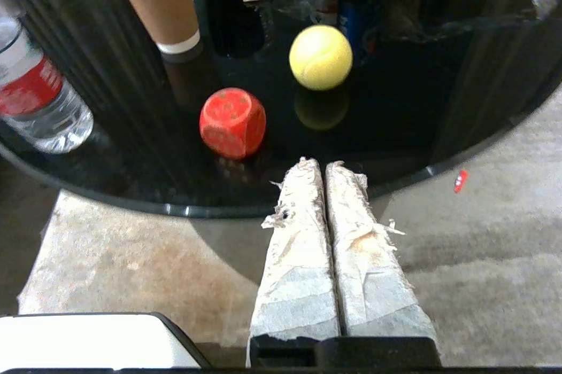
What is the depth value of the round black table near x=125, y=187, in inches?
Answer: 13.5 inches
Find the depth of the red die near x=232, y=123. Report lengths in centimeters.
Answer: 30.9 centimeters
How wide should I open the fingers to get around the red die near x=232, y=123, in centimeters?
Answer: 6.3 centimeters
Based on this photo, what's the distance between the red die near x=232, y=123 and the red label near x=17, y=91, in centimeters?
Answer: 19.1 centimeters
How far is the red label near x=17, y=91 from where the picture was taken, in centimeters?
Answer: 30.0 centimeters
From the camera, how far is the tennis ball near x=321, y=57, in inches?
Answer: 13.4 inches
